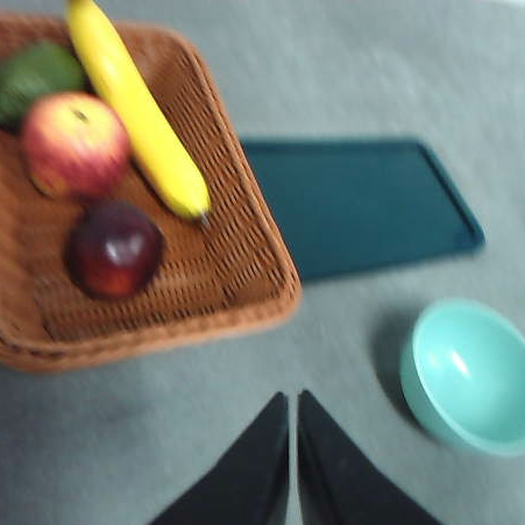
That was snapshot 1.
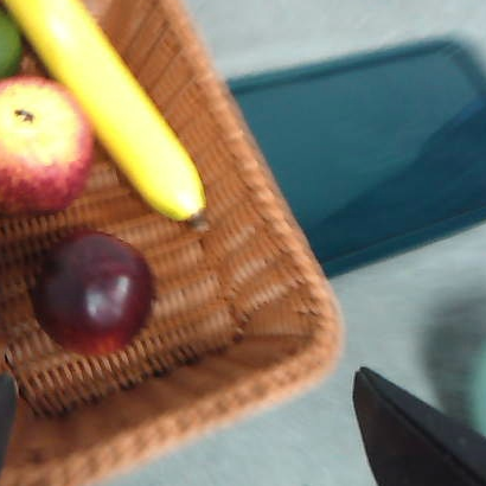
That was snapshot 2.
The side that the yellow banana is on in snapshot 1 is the left.
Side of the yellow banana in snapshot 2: left.
